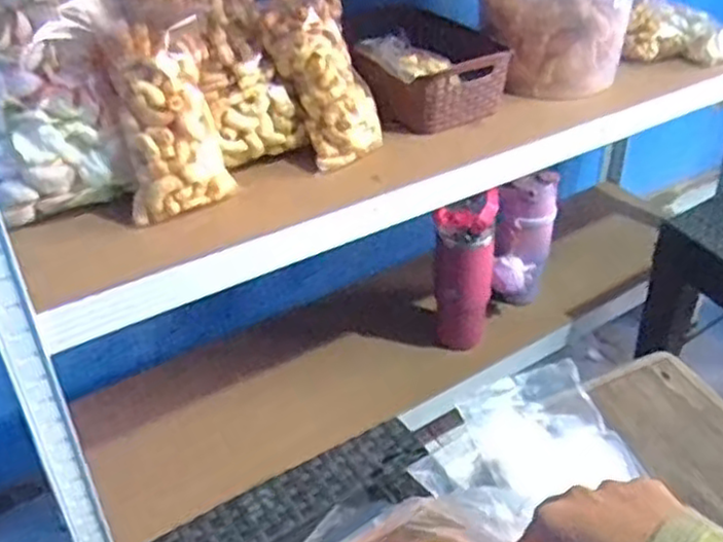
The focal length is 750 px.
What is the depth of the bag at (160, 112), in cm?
81.2
